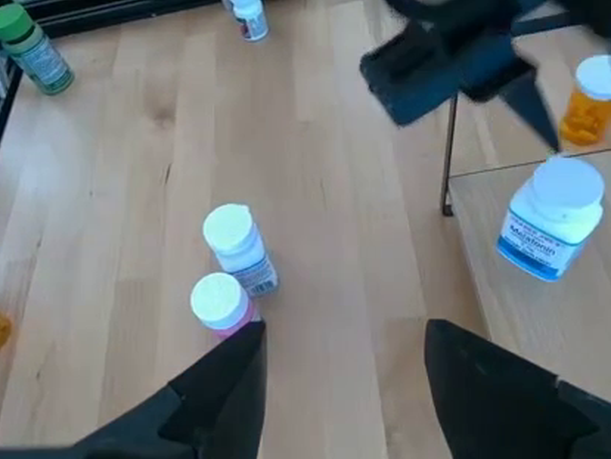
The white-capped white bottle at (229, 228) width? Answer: Close to 3.7 centimeters.
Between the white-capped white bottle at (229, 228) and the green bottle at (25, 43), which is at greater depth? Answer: Probably the green bottle.
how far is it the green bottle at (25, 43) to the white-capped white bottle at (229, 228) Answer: Around 41.0 centimeters.
